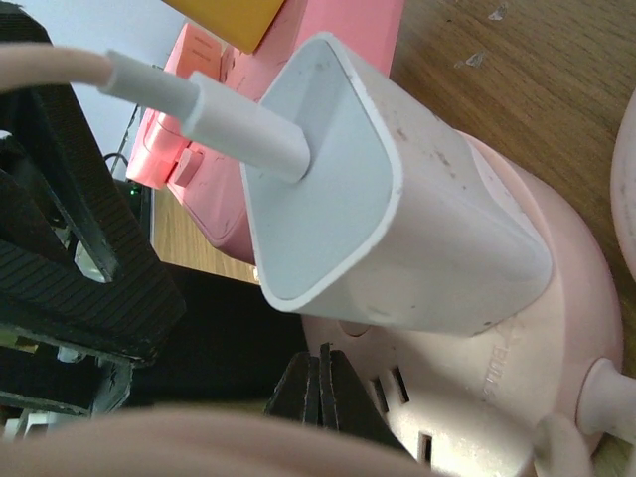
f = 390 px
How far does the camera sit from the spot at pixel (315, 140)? 6.5 centimetres
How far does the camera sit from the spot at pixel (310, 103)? 6.8 centimetres
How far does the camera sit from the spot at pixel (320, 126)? 6.5 centimetres
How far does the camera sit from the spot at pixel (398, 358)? 9.4 centimetres
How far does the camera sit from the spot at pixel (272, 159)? 6.4 centimetres
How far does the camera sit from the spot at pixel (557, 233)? 7.7 centimetres
